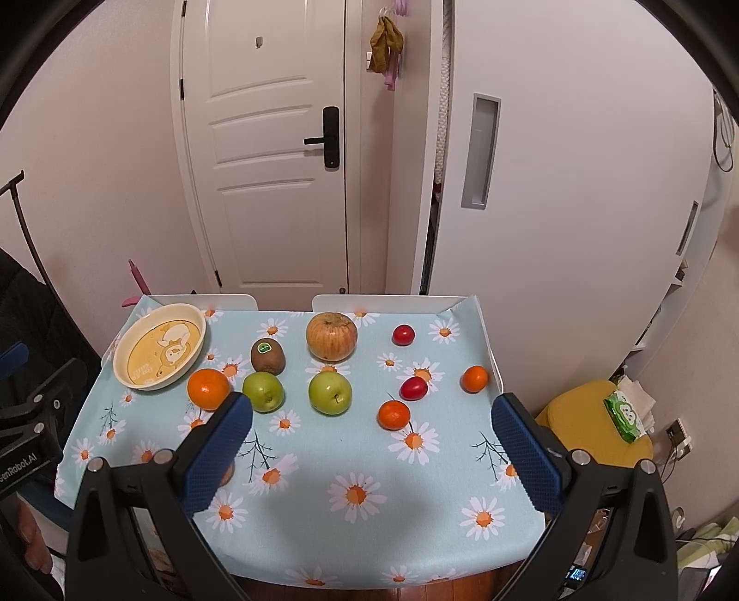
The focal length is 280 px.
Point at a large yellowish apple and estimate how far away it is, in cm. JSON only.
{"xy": [329, 332], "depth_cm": 37.2}
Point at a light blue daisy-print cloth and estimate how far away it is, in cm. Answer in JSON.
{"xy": [342, 501], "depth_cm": 25.6}
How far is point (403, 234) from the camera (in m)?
0.692
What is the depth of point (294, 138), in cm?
100.2
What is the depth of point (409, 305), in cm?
47.9
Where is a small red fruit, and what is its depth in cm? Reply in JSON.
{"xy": [414, 389], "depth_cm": 34.9}
